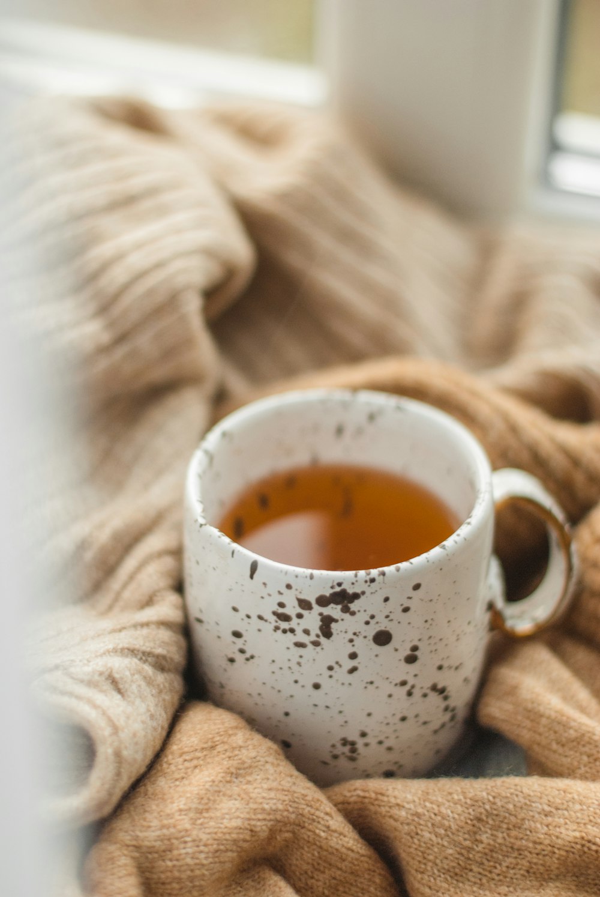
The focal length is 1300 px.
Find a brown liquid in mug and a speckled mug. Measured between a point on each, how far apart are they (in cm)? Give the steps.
Brown liquid in mug: at (337, 519), depth: about 40.5 cm
Speckled mug: at (360, 621), depth: about 32.2 cm
Offset across the image: about 2.1 cm
Depth offset = 40.5 - 32.2 = 8.3 cm
Distance = sqrt(offset across the image^2 + depth offset^2) = sqrt(2.1^2 + 8.3^2) = 8.6 cm
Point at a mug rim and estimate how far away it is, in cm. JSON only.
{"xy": [342, 395], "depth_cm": 39.3}
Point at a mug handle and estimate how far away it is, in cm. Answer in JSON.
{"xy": [557, 557], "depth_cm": 37.4}
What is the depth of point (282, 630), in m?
0.33
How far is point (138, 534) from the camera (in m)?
0.38
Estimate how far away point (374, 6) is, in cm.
50.9
